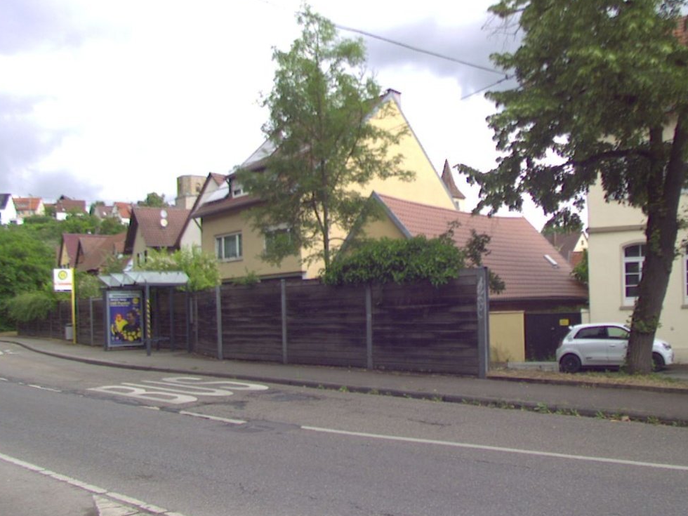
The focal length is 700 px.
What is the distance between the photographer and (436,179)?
134ft

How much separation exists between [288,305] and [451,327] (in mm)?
5196

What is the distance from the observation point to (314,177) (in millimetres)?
17494

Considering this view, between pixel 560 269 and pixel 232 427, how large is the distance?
2977cm

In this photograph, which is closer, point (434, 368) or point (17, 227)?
point (434, 368)

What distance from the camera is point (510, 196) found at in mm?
14811

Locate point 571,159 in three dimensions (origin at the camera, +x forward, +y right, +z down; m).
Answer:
(17.30, 5.58, -2.35)

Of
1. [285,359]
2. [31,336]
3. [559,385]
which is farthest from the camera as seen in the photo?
[31,336]

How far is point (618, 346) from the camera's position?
21.8m

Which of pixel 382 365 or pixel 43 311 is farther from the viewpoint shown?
pixel 43 311

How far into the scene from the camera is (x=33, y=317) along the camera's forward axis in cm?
4191

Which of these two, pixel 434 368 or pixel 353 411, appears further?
pixel 434 368

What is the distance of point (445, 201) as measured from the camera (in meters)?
41.2

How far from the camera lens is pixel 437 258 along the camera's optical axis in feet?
44.9

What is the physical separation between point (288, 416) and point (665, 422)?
5234 mm

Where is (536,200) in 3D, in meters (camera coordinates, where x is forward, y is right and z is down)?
(16.05, 4.42, -1.27)

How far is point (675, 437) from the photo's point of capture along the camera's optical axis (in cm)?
782

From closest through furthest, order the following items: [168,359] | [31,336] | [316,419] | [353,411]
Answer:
[316,419] → [353,411] → [168,359] → [31,336]

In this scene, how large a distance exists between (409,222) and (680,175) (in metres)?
16.7

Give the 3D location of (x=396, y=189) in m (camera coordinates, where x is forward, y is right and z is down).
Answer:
(38.02, 2.84, -3.59)

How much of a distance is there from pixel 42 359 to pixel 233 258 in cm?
1314

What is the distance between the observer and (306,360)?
16.9 m

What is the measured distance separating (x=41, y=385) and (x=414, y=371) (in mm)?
9094
